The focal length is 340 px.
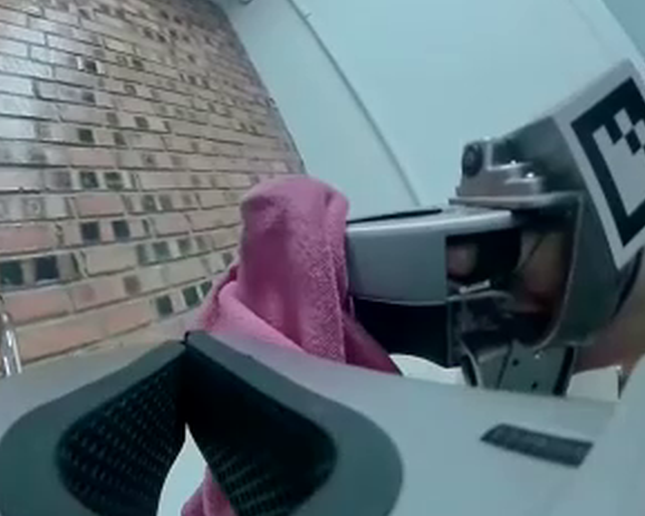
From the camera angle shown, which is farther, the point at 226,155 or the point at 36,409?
the point at 226,155

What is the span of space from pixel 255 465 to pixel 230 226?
3.050 ft

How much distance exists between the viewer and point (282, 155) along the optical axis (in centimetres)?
146.4

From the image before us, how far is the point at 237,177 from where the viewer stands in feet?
3.593

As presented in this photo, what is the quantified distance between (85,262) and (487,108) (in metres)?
1.462

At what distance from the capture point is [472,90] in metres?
1.296

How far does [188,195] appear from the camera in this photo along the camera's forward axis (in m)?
0.851

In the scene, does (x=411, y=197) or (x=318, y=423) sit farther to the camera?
(x=411, y=197)

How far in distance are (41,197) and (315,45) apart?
4.839ft

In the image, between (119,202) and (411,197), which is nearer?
(119,202)

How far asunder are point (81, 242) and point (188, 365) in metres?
0.597

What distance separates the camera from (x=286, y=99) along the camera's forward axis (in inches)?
62.87

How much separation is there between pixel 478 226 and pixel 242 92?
4.842ft

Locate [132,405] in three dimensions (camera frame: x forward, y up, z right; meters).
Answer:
(0.075, -0.040, -0.043)

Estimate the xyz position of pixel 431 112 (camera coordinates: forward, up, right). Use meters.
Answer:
(1.369, 0.562, 0.478)

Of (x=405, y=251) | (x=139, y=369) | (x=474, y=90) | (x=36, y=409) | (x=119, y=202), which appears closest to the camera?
(x=36, y=409)

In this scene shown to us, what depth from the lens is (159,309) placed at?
0.668m

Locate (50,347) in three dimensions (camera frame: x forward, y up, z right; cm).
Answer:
(43.9, -17.8, -42.5)

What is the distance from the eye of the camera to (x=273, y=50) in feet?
5.149

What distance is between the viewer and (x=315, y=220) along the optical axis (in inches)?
5.69

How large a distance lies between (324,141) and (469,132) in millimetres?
626

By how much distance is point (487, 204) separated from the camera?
161 mm

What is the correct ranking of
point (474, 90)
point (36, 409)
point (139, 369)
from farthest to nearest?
point (474, 90), point (139, 369), point (36, 409)
